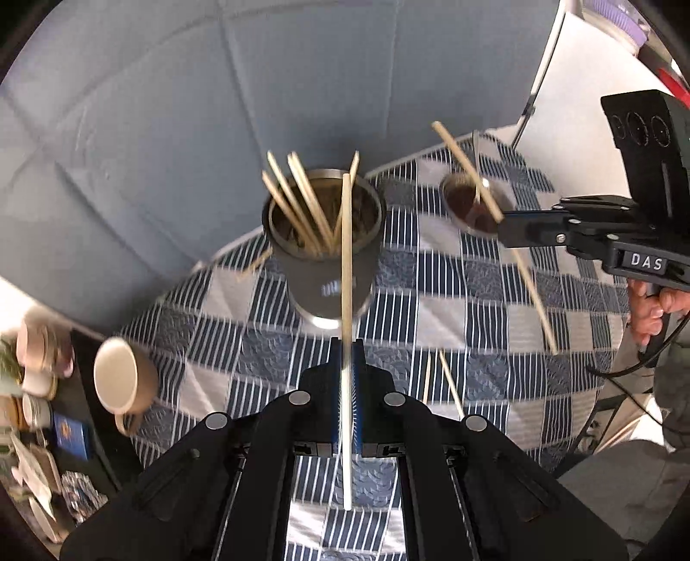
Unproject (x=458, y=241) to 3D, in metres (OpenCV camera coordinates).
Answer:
(0.186, -0.063, 0.396)

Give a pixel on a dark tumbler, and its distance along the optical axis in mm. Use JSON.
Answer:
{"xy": [328, 260], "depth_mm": 198}

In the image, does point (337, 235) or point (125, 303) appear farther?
point (125, 303)

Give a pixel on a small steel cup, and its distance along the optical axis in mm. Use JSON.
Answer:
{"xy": [475, 207], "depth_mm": 408}

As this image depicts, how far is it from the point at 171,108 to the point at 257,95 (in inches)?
3.51

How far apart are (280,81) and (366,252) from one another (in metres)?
0.202

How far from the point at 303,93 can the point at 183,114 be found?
0.441 ft

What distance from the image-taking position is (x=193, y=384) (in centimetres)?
29.5

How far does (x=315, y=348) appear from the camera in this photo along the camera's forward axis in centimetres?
32.4

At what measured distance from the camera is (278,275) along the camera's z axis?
36.8 centimetres

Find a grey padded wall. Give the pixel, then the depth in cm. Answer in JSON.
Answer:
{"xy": [216, 86], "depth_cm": 17.9}

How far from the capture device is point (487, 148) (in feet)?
1.692

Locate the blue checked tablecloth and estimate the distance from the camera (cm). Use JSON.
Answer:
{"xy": [453, 298], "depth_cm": 35.3}

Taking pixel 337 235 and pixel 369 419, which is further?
pixel 337 235

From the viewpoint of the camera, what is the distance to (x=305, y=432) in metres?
0.069

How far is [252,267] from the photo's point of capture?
36.8 cm

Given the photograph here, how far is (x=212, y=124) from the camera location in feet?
0.694

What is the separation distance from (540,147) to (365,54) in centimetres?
75.7

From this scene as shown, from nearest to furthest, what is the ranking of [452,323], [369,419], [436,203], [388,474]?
[369,419], [388,474], [452,323], [436,203]

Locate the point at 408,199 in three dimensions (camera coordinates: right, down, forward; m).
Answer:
(0.112, -0.140, 0.431)

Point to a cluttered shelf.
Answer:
(35, 389)

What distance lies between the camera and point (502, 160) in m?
0.503

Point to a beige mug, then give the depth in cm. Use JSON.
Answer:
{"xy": [125, 376], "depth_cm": 25.4}
